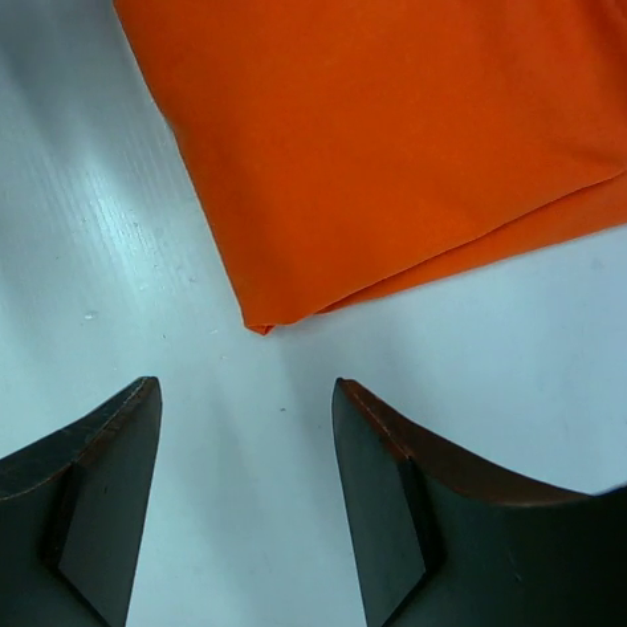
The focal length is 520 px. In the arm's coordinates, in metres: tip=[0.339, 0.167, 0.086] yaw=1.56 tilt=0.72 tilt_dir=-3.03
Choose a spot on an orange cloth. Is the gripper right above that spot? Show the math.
Orange cloth: pixel (377, 146)
Spot straight below the gripper: (267, 337)
Error right in the picture ~ 0.044 m
Error up in the picture ~ 0.078 m
Picture right, in the arm's axes = (cos(yaw), sin(yaw)) = (cos(1.56), sin(1.56)) = (0.011, 1.000)
Picture up, in the arm's axes = (-sin(yaw), cos(yaw)) = (-1.000, 0.011)
Move = error right * picture right + error up * picture up = 0.044 * (0.011, 1.000) + 0.078 * (-1.000, 0.011) = (-0.078, 0.045) m
Target = tip + move = (0.339, 0.167) + (-0.078, 0.045) = (0.261, 0.212) m
Length of the move = sqrt((-0.078)**2 + 0.045**2) = 0.090 m
Lined up (within 0.02 m)? 0.090 >= 0.02, so no
